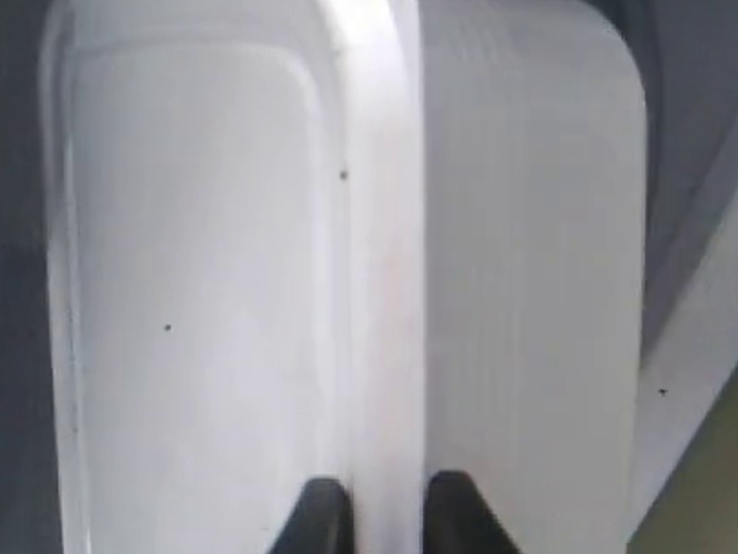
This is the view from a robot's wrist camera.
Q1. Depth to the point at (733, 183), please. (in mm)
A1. Approximately 226 mm.

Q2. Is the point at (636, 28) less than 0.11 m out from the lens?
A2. No.

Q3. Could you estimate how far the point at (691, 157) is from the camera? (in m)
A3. Approximately 0.241 m.

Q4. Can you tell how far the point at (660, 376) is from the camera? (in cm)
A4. Approximately 25.1 cm.

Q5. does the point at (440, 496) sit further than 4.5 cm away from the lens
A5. Yes.

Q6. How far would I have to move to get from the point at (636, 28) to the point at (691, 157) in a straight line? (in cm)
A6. Approximately 4.4 cm.

